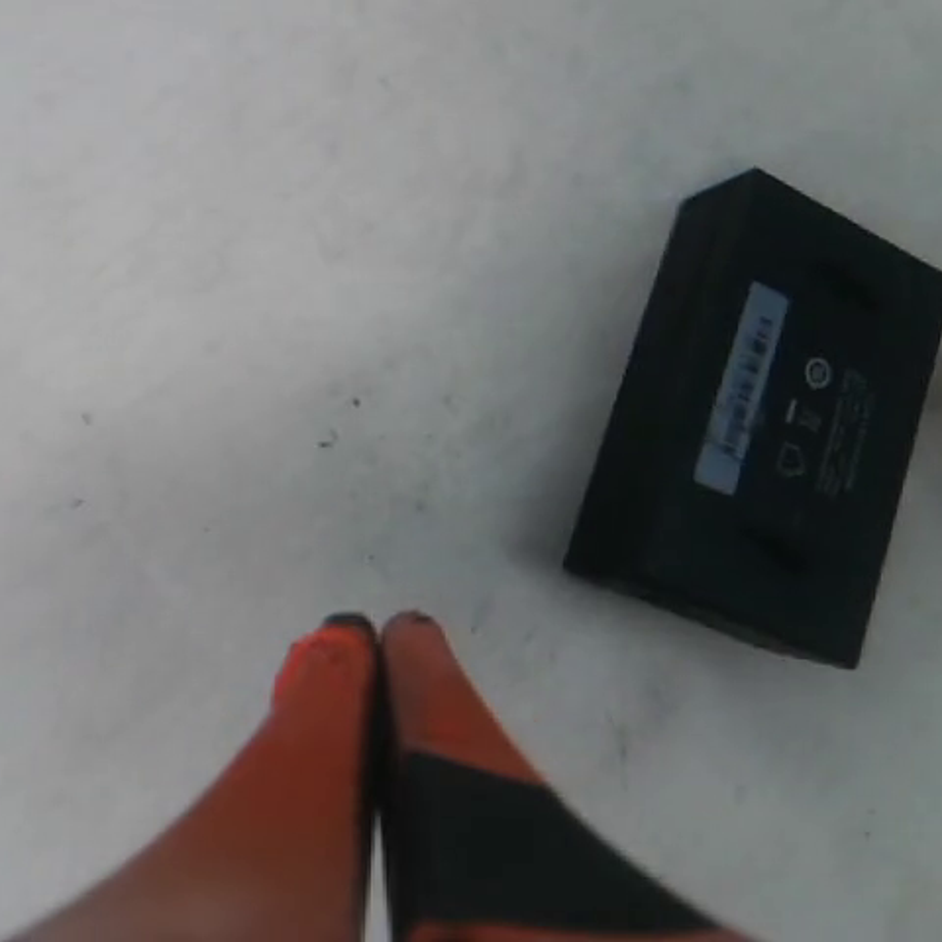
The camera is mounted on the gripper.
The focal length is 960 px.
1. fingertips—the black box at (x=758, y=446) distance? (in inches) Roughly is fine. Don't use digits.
Three inches
